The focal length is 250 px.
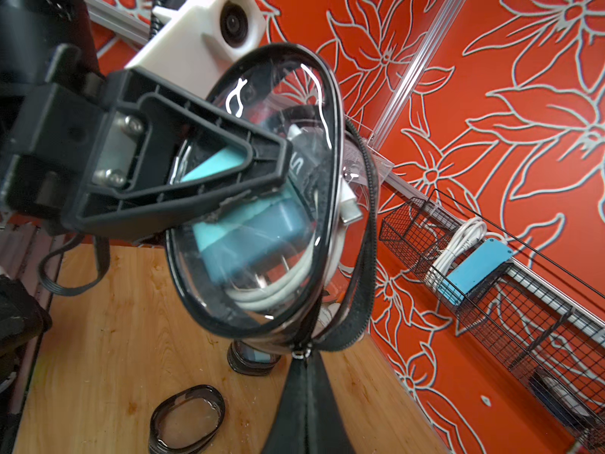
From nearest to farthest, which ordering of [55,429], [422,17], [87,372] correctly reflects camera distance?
[55,429], [87,372], [422,17]

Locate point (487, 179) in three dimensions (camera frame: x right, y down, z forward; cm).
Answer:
(44.0, -10.5, 59.3)

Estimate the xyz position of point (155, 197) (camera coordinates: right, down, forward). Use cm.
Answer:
(-6.0, -1.1, 10.5)

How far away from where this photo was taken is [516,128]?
555 mm

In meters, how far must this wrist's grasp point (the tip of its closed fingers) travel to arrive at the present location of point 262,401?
0.462

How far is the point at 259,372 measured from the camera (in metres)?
0.503

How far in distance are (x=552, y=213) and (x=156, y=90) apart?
69.1 centimetres

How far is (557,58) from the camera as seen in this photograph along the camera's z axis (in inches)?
20.00

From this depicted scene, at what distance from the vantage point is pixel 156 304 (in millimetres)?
530

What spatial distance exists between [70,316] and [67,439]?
18.2 centimetres

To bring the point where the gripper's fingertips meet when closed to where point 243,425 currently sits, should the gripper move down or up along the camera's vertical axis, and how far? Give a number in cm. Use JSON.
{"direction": "down", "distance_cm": 26.0}

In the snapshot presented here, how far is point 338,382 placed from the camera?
1.930 ft

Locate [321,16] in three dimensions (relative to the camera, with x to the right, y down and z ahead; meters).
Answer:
(0.042, -0.440, 0.560)

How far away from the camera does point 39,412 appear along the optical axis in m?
0.337

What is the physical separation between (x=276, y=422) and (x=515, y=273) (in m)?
0.635

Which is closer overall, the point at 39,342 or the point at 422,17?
the point at 39,342

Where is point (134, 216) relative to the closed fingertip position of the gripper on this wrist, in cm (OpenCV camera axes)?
(-7.0, -5.2, 0.7)

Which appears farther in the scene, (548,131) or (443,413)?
(443,413)

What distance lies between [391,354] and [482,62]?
76.7 cm

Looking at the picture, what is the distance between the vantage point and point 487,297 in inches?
22.69

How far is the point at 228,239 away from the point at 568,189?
0.676 metres

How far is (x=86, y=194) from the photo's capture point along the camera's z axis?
10.5 cm

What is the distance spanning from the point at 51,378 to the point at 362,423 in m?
0.540

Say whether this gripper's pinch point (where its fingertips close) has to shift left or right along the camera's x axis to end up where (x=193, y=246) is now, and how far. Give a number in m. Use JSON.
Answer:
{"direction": "left", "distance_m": 0.046}

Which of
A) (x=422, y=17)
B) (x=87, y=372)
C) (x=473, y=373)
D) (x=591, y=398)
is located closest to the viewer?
(x=87, y=372)

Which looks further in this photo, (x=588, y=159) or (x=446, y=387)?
(x=446, y=387)

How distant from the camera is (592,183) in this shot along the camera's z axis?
1.511 feet
